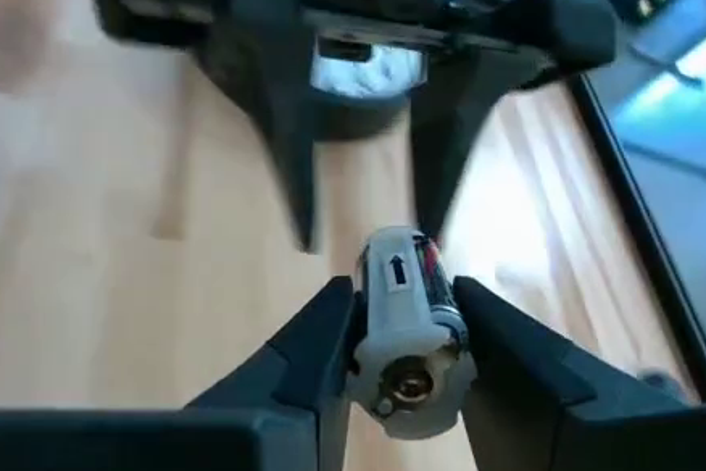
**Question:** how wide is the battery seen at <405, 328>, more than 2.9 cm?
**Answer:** no

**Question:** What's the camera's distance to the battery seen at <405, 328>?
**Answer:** 3 in

